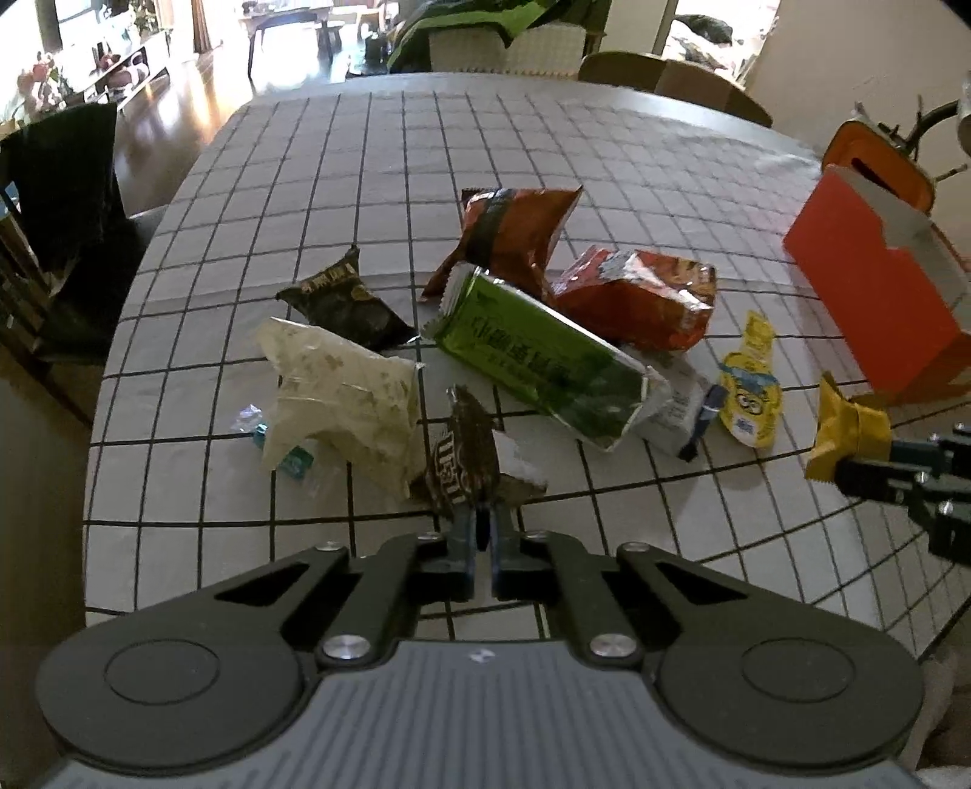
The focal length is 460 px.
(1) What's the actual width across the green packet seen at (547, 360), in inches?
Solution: About 1.8 inches across.
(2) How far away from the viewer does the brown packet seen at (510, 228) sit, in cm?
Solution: The depth is 23.8 centimeters.
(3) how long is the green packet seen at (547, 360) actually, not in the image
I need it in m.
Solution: It measures roughly 0.120 meters.
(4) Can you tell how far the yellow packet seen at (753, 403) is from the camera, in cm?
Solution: That's 24.9 centimeters.
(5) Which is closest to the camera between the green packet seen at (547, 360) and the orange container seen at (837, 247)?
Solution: That would be the green packet.
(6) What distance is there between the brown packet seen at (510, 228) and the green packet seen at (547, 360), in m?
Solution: My estimate is 0.079 meters.
